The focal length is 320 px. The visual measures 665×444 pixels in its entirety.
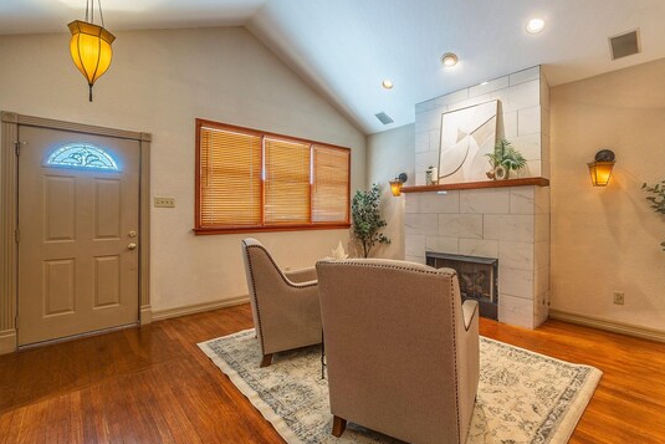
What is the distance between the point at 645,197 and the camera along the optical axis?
115 inches

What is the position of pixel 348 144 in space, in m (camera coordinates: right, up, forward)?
(0.31, 1.40, 5.68)

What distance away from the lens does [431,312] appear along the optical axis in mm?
1364

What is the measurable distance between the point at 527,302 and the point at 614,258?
1009 mm

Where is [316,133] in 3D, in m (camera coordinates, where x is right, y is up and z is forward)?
(-0.24, 1.46, 5.22)

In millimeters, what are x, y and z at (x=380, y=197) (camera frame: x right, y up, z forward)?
(891, 455, 5649)

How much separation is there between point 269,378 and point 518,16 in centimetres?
397

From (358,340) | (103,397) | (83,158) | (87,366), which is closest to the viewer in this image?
(358,340)

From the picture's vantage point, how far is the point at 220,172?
14.2ft

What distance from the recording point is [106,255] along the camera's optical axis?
356cm

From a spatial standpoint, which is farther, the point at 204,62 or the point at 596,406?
the point at 204,62

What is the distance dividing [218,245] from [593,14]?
4745 mm

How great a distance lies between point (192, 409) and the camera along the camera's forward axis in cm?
219

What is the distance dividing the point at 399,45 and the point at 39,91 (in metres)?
3.73

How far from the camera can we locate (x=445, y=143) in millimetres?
4207

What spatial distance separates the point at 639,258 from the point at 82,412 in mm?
4831

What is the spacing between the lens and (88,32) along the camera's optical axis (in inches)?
93.8

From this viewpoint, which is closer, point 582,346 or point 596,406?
point 596,406

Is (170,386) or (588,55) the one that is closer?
(170,386)

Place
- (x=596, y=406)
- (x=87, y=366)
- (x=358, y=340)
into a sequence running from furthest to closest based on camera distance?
(x=87, y=366)
(x=596, y=406)
(x=358, y=340)

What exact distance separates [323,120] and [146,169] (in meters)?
2.74

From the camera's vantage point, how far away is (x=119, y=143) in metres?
3.57

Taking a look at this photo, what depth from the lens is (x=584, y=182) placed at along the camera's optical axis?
3323mm
